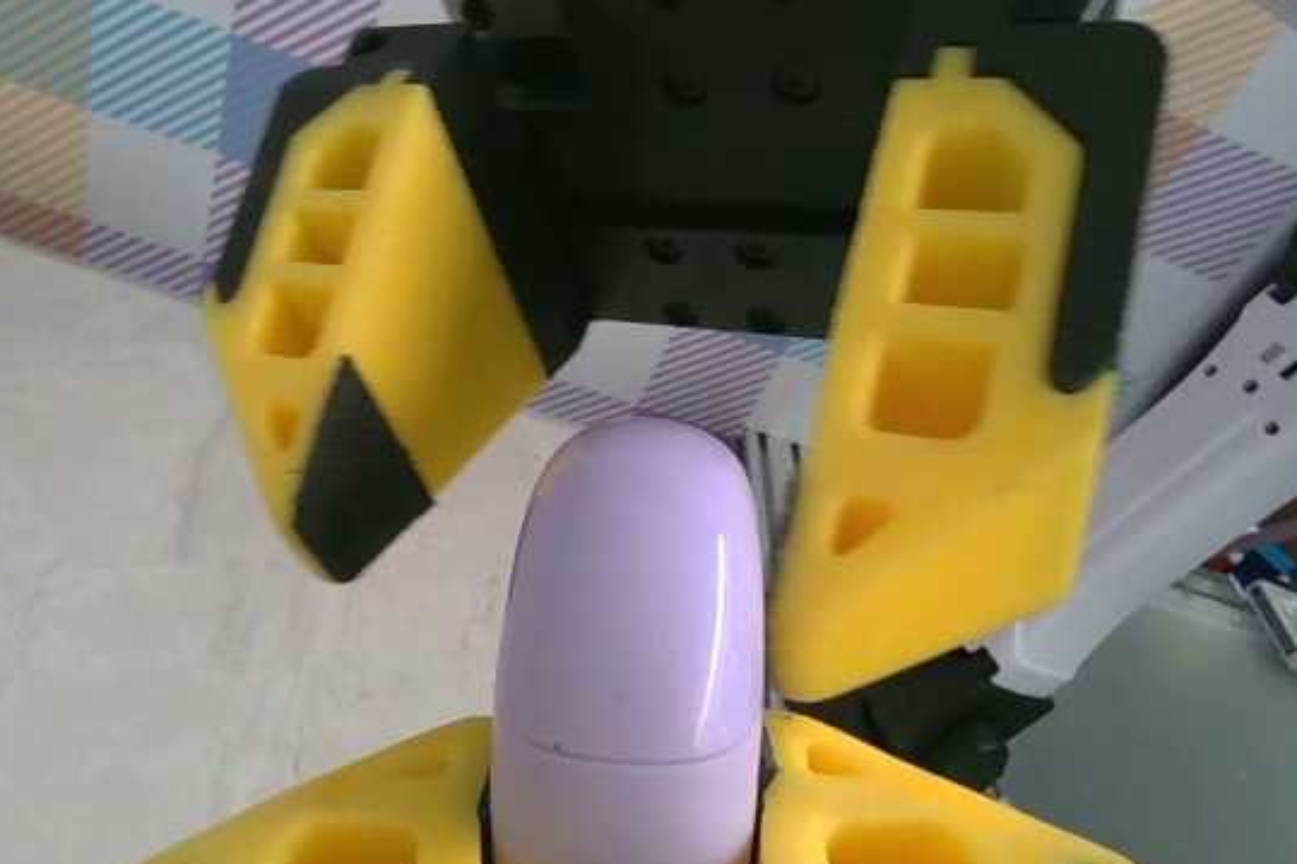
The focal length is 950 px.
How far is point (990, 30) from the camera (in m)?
0.098
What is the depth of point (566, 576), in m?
0.068
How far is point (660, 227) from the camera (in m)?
0.159
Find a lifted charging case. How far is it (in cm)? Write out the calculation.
Position in the image: (631, 660)
Endpoints: (494, 707), (764, 707)
Apparent span = 764 - 494 = 270 px
Physical span ~ 1.9 cm
Depth = focal length * physical span / apparent span = 950 * 1.9 / 270 = 6.7 cm
